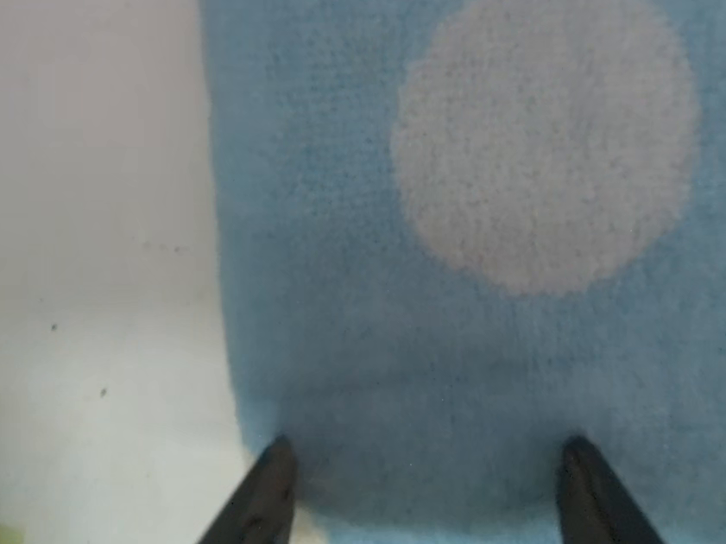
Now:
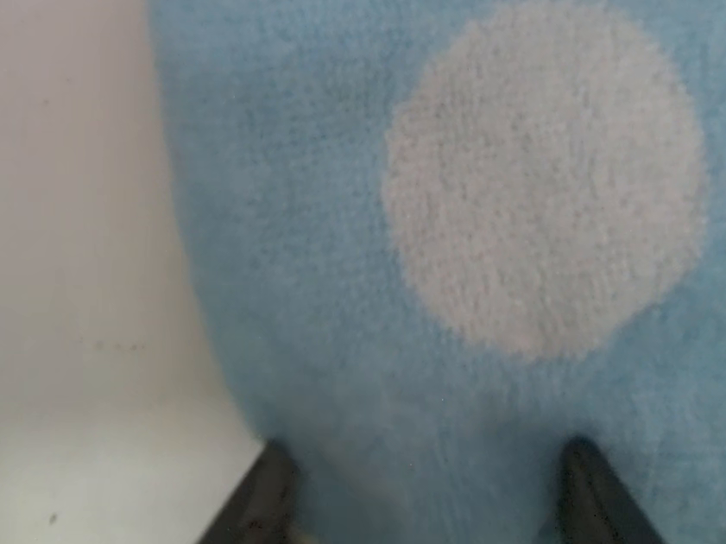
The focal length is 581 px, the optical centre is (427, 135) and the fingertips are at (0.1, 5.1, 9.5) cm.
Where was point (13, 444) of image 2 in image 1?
[73, 324]
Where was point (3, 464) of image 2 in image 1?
[64, 342]
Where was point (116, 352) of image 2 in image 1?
[161, 252]
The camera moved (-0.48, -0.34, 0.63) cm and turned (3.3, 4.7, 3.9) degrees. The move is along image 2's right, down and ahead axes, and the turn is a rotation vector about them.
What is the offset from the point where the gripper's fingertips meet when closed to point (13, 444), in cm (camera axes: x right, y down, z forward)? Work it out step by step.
Match in image 1: (73, 324)
Lens distortion: small, but non-square pixels can throw off triangulation
Estimated depth ≈ 9.7 cm
Right of the camera ≈ -6.9 cm
Down from the camera ≈ 4.8 cm
Offset = (right, down, depth) - fingertips = (-6.9, 4.8, 9.7) - (0.1, 5.1, 9.5) = (-7.0, -0.3, 0.2) cm
Would closing now pinch that exact spot? no
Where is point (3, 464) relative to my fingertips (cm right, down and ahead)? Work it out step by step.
Match in image 1: (64, 342)
Lens distortion: small, but non-square pixels can throw off triangulation
Estimated depth ≈ 9.8 cm
Right of the camera ≈ -7.1 cm
Down from the camera ≈ 5.2 cm
Offset = (right, down, depth) - fingertips = (-7.1, 5.2, 9.8) - (0.1, 5.1, 9.5) = (-7.2, 0.1, 0.3) cm
Would closing now pinch that exact spot? no
